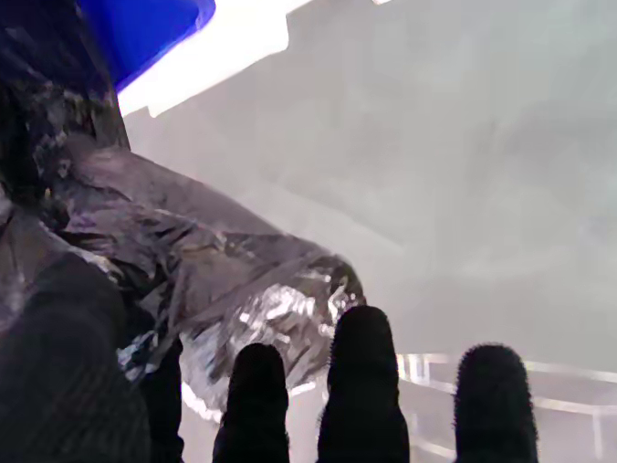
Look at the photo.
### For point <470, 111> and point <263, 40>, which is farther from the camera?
point <263, 40>

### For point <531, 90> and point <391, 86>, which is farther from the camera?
point <391, 86>

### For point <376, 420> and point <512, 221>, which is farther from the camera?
point <512, 221>

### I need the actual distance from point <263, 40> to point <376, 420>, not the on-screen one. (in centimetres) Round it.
approximately 67 centimetres

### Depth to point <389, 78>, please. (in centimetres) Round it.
approximately 63 centimetres

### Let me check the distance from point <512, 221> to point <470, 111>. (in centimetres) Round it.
approximately 13 centimetres

